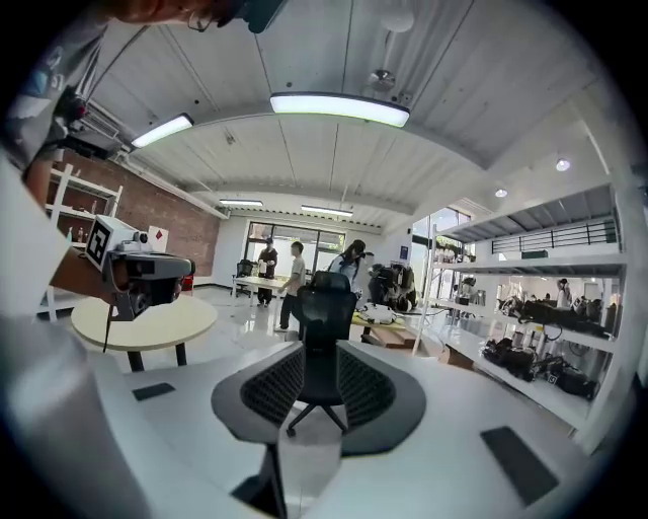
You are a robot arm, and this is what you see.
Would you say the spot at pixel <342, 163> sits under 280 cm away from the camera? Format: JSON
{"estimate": true}
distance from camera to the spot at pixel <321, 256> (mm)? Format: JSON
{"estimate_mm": 5348}
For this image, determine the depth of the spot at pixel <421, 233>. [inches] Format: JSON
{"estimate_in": 214.0}
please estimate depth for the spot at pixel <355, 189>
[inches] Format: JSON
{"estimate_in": 115.9}
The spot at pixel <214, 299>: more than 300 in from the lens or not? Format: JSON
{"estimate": false}
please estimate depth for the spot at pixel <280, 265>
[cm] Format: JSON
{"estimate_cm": 531.1}
